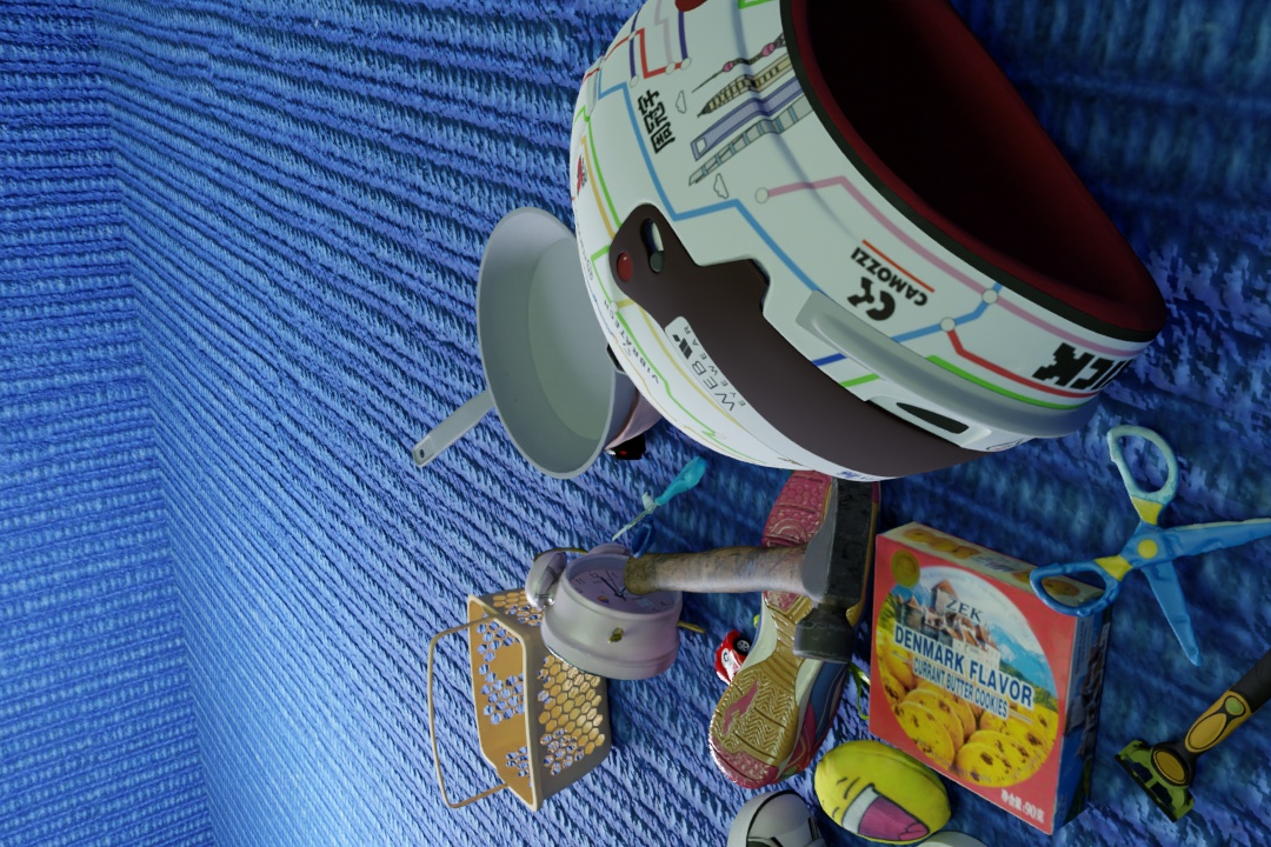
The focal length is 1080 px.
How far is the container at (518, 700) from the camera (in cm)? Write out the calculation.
Edges: (521, 589), (521, 800)
Actual size ≈ 20.1 cm
Size in pixels = 800 − 589 = 211 px
Depth = focal length × actual size ÷ size in pixels = 1080 × 20.1 ÷ 211 = 102.9 cm
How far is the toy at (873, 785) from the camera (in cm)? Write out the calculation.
Edges: (814, 790), (946, 791)
Actual size ≈ 8.9 cm
Size in pixels = √((946 − 814)² + (791 − 790)²) = 132 px
Depth = focal length × actual size ÷ size in pixels = 1080 × 8.9 ÷ 132 = 72.8 cm
